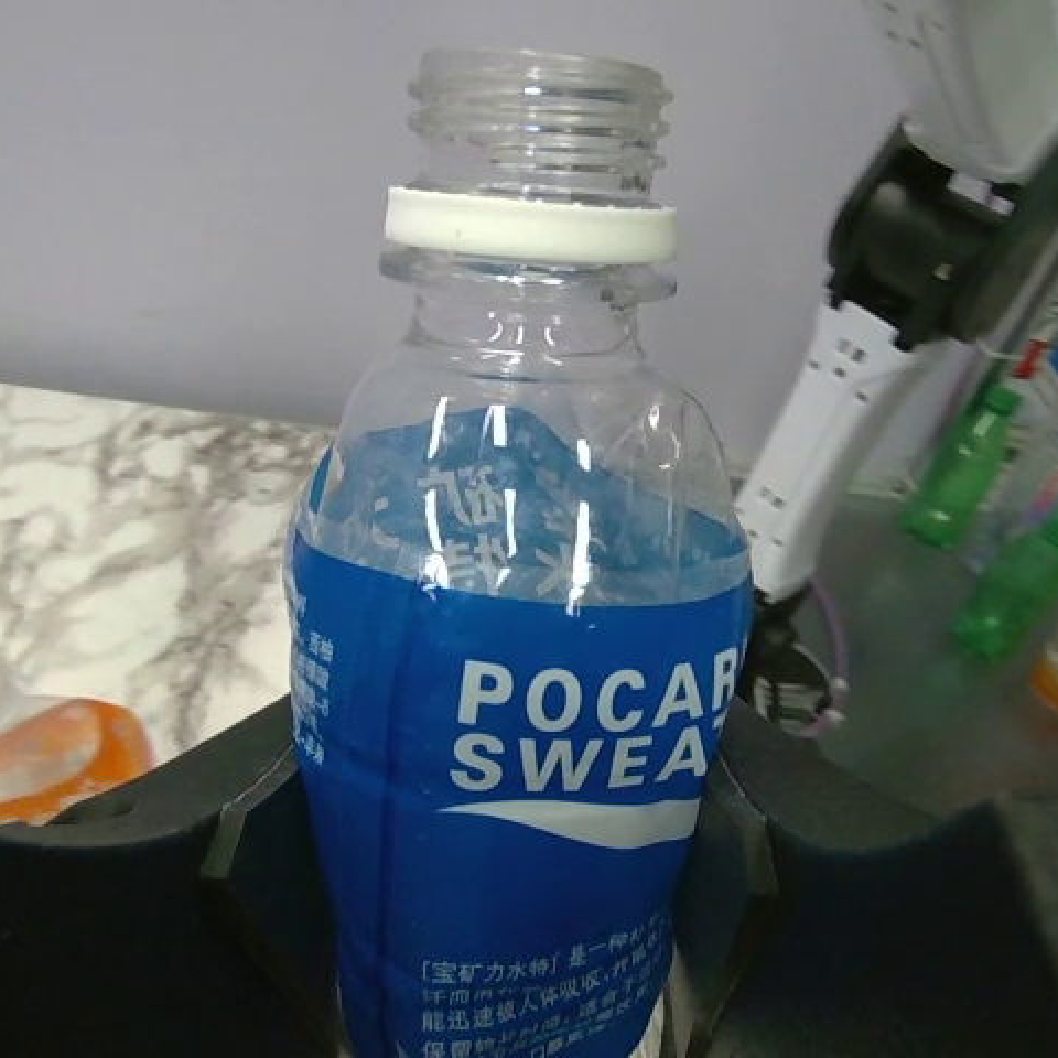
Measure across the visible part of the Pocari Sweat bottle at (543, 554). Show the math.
Actual span ≈ 4.9 cm
Opposite edges: (289, 554), (746, 554)
Span in the image = 746 - 289 = 457 px
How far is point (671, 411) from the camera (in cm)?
9.5
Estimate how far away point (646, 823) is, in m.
0.091
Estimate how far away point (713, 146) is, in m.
0.700
